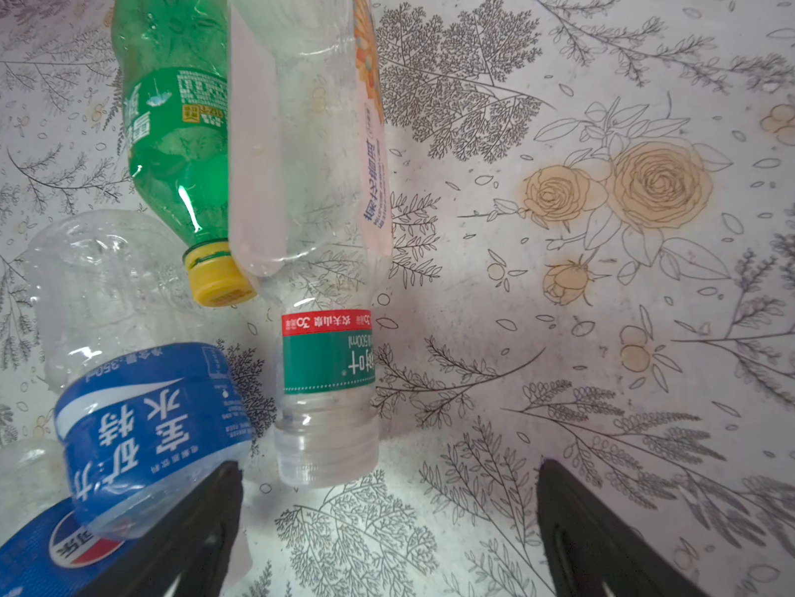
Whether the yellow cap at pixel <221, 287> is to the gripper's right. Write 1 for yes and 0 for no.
0
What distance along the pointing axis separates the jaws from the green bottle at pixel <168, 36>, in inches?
5.2 inches
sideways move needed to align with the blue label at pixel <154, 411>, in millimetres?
85 millimetres left
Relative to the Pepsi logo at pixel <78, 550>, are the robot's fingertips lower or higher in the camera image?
higher
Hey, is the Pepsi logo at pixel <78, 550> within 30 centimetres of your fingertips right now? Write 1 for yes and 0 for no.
1
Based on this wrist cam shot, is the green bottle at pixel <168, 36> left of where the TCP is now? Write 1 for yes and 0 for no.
1
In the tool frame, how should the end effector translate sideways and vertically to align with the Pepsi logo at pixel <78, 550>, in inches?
4.8 inches left / 2.3 inches down
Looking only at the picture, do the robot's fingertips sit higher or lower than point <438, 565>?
higher
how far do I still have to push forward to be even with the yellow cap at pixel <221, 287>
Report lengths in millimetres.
70 millimetres
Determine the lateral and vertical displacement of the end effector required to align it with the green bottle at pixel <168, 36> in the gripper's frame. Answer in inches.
4.1 inches left / 4.6 inches up
